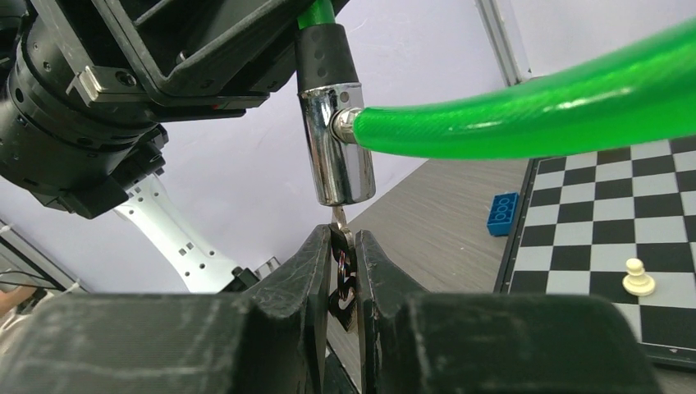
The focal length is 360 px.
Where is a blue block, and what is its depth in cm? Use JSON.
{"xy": [503, 207], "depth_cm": 47.1}
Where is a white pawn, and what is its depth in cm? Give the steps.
Pixel: (638, 282)
Endpoints: (626, 264), (646, 295)
Size in pixels = sqrt((646 - 626)^2 + (295 - 264)^2) = 37 px
Real size: about 3.1 cm
Depth = focal length * real size / size in pixels = 360 * 3.1 / 37 = 30.2 cm
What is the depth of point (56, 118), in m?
0.149
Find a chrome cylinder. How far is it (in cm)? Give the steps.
Pixel: (341, 162)
Endpoints: (329, 85), (346, 204)
Size in pixels = sqrt((346 - 329)^2 + (204 - 85)^2) = 120 px
Real size: about 3.8 cm
Depth = focal length * real size / size in pixels = 360 * 3.8 / 120 = 11.4 cm
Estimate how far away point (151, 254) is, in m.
0.644
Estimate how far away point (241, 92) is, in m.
0.142
